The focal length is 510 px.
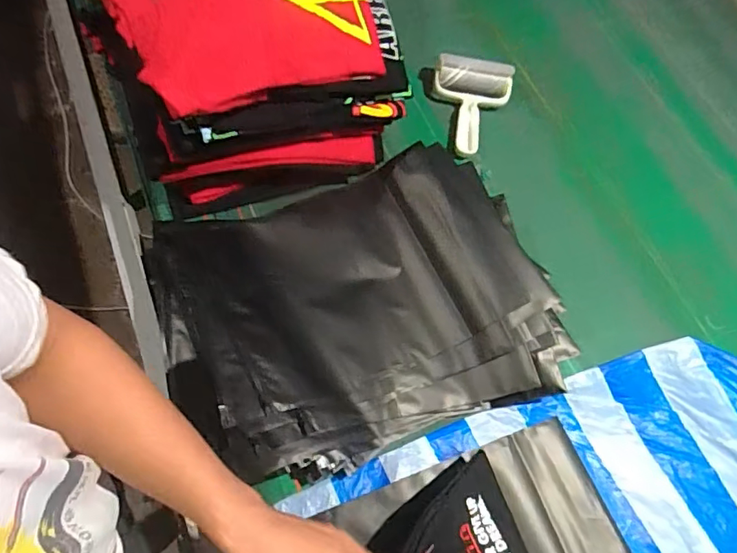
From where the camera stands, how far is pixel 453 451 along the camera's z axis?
572mm

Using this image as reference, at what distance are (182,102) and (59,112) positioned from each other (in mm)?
1488

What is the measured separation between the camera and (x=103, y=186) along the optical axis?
685mm

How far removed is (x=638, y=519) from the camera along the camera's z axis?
55.8 cm

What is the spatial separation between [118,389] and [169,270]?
241mm

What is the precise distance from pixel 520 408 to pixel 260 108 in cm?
45.0

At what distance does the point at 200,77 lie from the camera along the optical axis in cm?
50.9

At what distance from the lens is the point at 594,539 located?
0.539 meters

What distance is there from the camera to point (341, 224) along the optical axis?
664 mm

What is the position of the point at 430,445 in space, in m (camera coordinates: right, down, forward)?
(0.070, 0.192, 0.572)

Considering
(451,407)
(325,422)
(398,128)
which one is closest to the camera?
(325,422)

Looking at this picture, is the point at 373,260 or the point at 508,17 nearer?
the point at 373,260

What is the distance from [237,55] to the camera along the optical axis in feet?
1.706

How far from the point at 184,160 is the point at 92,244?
1.163 meters

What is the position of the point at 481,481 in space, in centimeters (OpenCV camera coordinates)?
(11.7, 21.4, 52.3)

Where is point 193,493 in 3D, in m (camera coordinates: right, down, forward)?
(-0.132, 0.163, 0.374)

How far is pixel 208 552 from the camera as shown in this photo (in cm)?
51.3

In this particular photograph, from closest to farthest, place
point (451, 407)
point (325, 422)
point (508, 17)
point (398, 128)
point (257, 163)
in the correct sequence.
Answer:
point (325, 422), point (451, 407), point (257, 163), point (398, 128), point (508, 17)

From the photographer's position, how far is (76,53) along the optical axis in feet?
2.712

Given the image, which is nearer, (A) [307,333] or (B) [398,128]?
(A) [307,333]

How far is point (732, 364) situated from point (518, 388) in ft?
0.854

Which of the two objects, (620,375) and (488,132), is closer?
(620,375)

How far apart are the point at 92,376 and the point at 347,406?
0.852 feet
